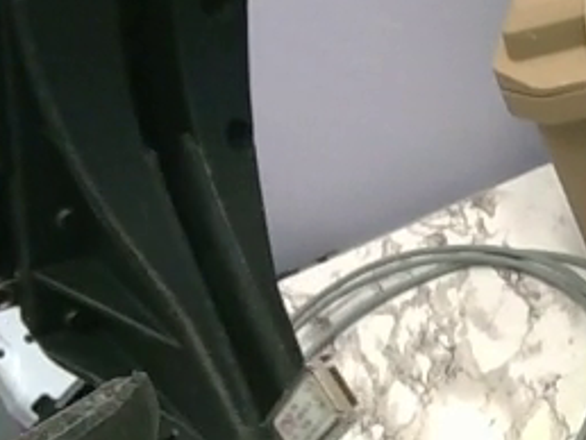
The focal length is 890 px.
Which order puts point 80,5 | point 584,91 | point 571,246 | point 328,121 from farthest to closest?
point 328,121 → point 571,246 → point 584,91 → point 80,5

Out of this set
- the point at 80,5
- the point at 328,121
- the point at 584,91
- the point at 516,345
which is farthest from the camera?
the point at 328,121

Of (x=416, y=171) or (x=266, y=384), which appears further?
(x=416, y=171)

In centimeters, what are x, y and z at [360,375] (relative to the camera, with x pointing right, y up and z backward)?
(5.1, -11.8, -67.1)

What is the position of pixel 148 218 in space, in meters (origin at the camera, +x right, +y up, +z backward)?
(-0.031, 0.000, -0.205)

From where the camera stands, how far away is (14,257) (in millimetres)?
240

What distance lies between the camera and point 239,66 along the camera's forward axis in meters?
0.22

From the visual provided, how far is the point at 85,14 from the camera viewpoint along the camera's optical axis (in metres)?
0.20

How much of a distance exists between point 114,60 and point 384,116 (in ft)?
2.00

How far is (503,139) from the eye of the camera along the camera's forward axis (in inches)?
31.95

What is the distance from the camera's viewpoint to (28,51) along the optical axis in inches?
7.63

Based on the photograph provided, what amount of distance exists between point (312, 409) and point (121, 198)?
0.205 ft

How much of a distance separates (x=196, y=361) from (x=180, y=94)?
0.203 ft

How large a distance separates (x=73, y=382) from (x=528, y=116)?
0.32m

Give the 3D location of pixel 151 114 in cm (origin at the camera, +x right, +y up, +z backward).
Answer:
(-3.3, 2.5, -22.0)

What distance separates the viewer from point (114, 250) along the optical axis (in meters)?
0.22

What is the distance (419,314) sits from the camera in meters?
0.70

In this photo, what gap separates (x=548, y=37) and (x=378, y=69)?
10.45 inches

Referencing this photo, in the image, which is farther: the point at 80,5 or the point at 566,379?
the point at 566,379

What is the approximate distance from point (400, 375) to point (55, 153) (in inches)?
18.67

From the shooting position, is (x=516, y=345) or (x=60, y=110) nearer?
(x=60, y=110)

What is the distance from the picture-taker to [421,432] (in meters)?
0.60

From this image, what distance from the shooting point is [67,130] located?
0.20 m
